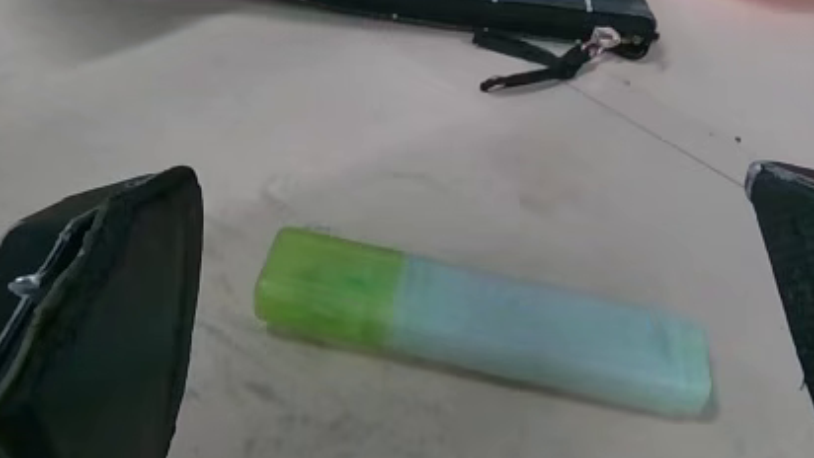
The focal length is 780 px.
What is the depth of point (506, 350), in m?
0.185
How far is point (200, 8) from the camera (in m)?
0.326
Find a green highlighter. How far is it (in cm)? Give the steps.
Position in the image: (334, 291)
Opposite edges: (261, 274), (710, 373)
Size in the image = sqrt((710 - 261)**2 + (373 - 274)**2) = 460 px
Real size ~ 11.0 cm
Depth = focal length * real size / size in the image = 780 * 11.0 / 460 = 18.7 cm
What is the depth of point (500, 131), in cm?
27.3
